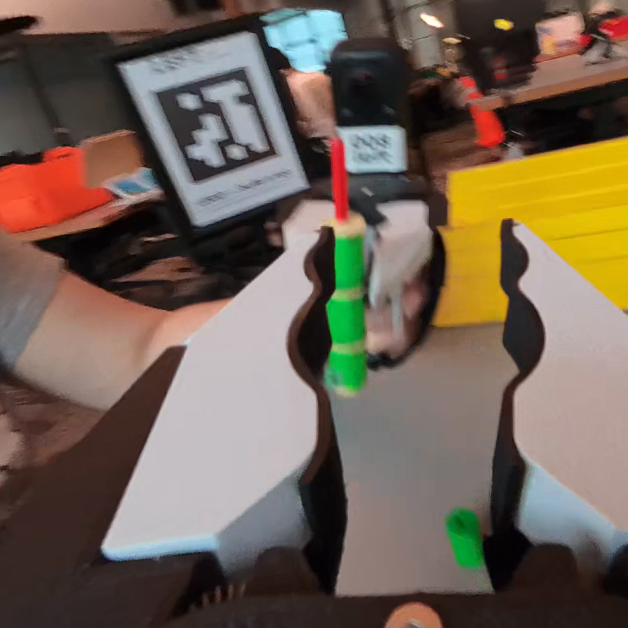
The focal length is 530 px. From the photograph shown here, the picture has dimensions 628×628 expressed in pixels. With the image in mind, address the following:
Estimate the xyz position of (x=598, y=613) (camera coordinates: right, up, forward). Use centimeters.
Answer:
(2.8, -2.9, 4.9)

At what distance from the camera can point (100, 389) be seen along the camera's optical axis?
1.682 ft

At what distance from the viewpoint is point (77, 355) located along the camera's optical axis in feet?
1.664

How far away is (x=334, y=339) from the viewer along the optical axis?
0.217 m

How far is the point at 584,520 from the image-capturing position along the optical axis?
6.2cm

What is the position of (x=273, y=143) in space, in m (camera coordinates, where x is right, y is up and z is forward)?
(-0.055, 0.295, 0.902)

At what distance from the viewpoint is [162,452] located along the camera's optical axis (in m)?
0.081

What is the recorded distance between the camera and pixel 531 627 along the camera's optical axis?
0.050m

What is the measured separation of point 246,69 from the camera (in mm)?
850

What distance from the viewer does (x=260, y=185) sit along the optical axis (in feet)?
3.026

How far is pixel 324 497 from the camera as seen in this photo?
0.077m
